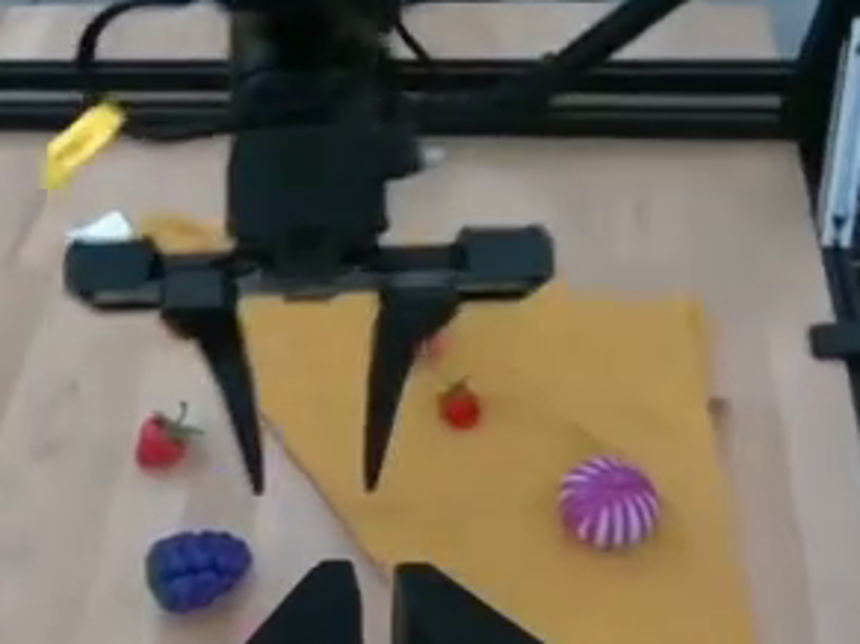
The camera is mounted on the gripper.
| the small strawberry near 456,403 distance from viewpoint | 0.62 metres |
| camera range to the pink ball near 610,497 | 0.54 metres |
| the pink ball near 610,497 physical width | 0.05 metres |
